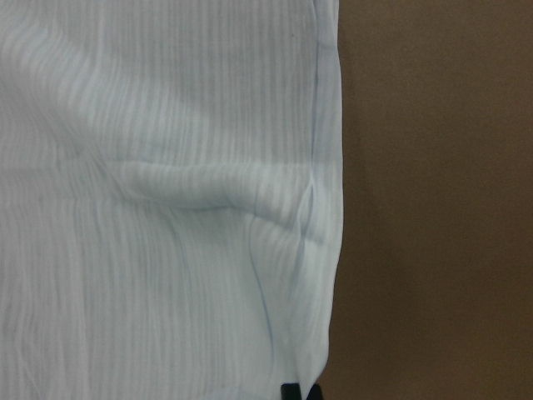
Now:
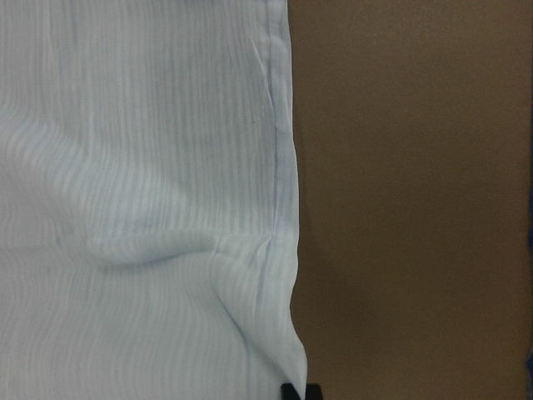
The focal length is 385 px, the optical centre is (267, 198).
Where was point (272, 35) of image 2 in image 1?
out of view
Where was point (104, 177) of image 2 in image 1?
[114, 92]
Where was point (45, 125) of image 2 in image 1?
[46, 30]
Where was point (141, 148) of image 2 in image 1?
[159, 61]
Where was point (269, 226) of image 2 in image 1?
[304, 154]
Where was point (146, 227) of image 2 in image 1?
[162, 150]
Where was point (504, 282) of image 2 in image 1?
out of view
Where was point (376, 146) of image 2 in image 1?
[428, 69]
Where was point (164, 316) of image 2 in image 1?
[178, 252]
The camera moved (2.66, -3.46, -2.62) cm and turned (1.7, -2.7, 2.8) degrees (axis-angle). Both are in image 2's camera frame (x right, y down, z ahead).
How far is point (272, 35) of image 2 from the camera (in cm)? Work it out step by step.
Same point in image 1: out of view, so can't triangulate
Depth by eye ≈ 23.0 cm
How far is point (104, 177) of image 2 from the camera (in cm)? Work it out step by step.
Same point in image 1: (114, 92)
Lens distortion: small
Without the rotation = (114, 92) rotated by (-1.7, 2.7, -2.8) degrees = (131, 113)
Parallax in y = 113 − 177 = -64 px
Pixels from centre = 113 − 198 = -85 px
Depth = (focal length × move down − pixels from centre × move ahead) / parallax = (385 × (-3.46) − (-85) × (-2.62)) / (-64) = (-1332.1 − 222.7) / (-64) = -1554.8 / (-64) = 24.3 cm
